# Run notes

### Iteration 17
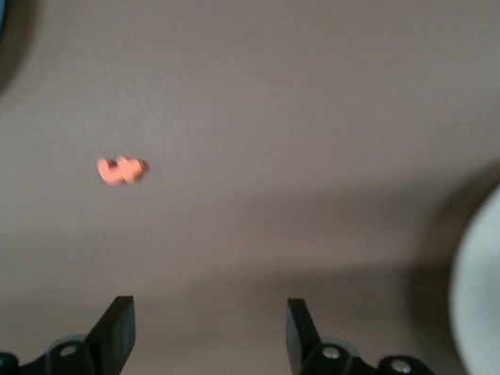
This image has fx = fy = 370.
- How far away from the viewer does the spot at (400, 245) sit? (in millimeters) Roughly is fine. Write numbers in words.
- Two hundred forty-four millimetres.

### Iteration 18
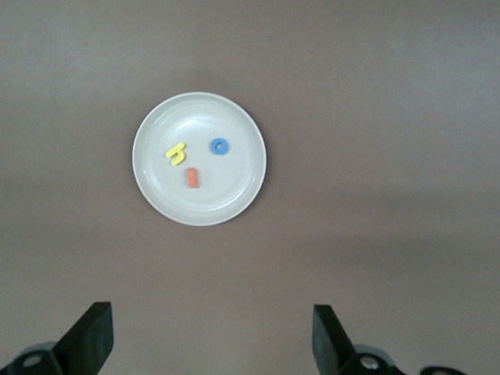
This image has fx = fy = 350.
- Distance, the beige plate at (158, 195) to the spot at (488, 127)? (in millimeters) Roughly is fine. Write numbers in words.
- Five hundred seven millimetres.
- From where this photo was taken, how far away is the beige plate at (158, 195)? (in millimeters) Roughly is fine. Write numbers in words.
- Five hundred thirty-three millimetres.
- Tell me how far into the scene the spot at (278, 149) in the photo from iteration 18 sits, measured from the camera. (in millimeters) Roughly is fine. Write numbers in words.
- Five hundred twenty-nine millimetres.
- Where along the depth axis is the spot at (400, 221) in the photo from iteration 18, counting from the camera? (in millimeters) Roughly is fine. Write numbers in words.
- Five hundred fifty-one millimetres.
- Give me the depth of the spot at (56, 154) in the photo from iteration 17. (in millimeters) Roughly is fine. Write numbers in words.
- Two hundred sixty-three millimetres.
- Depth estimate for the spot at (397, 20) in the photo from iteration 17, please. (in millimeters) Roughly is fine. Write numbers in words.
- Two hundred thirty-four millimetres.
